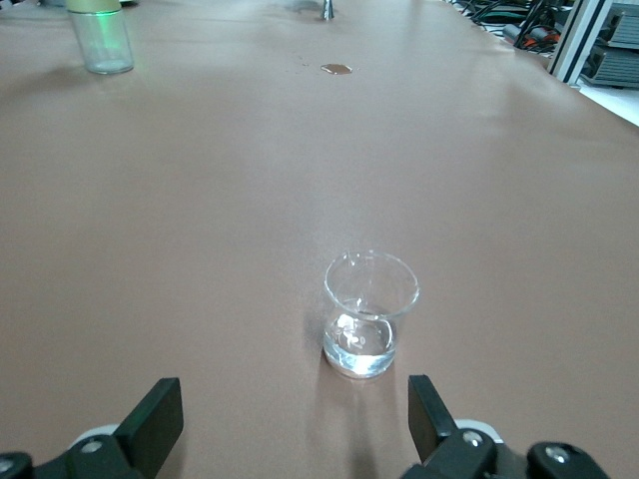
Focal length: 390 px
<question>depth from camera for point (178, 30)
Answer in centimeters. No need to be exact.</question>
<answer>85cm.</answer>
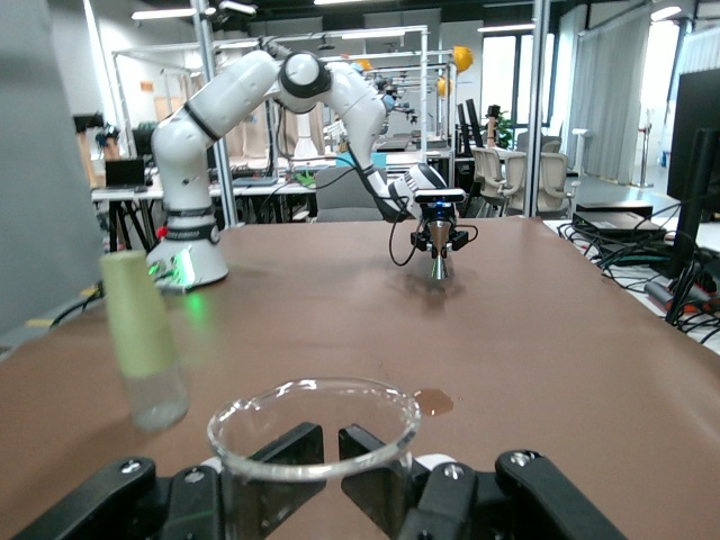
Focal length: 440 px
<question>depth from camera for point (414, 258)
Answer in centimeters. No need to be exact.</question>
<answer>123cm.</answer>
